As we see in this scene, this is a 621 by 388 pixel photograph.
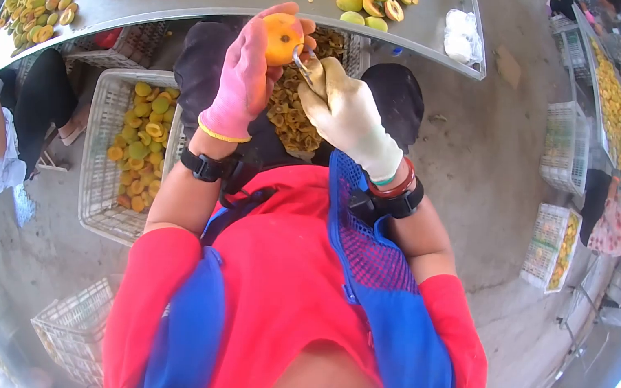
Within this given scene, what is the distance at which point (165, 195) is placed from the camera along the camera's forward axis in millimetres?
304

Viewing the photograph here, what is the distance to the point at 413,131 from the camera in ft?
1.728

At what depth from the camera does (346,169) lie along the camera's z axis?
0.398 meters

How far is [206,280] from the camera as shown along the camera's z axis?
19.3 centimetres

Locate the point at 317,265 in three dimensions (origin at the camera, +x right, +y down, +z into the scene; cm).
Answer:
(0.8, 7.0, 24.0)

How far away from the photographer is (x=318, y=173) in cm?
43.5

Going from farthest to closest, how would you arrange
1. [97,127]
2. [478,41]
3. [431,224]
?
[97,127] → [478,41] → [431,224]

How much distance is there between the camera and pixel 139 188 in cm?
81.2

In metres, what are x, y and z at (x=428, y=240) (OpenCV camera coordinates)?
(0.169, 0.066, 0.324)

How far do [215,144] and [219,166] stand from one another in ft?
0.115

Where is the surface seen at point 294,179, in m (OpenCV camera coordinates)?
(-0.026, -0.025, 0.417)

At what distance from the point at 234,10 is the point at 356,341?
0.590 metres

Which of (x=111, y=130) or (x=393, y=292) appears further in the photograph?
(x=111, y=130)

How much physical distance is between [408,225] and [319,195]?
0.136 meters

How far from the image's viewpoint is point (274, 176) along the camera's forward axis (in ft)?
1.380

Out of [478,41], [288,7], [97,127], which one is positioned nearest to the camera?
[288,7]

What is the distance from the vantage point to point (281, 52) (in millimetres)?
237

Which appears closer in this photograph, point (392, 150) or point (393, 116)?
point (392, 150)

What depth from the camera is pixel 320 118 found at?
263 mm

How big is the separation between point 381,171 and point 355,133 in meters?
0.054

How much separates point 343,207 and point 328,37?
30.09 inches

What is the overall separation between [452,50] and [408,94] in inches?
7.87
